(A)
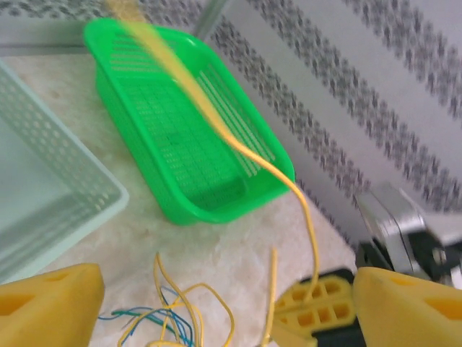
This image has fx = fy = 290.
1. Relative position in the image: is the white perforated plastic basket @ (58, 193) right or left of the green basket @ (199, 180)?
left
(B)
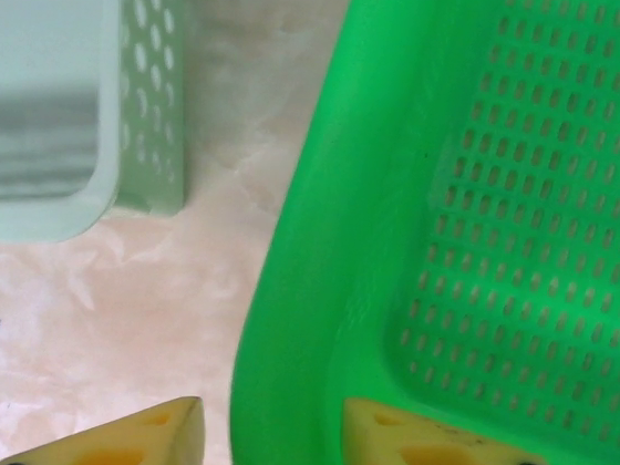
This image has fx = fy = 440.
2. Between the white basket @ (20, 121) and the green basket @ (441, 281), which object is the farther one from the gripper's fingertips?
the white basket
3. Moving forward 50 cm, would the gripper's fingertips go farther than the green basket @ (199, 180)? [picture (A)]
yes
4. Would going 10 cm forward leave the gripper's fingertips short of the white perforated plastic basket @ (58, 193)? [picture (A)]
yes
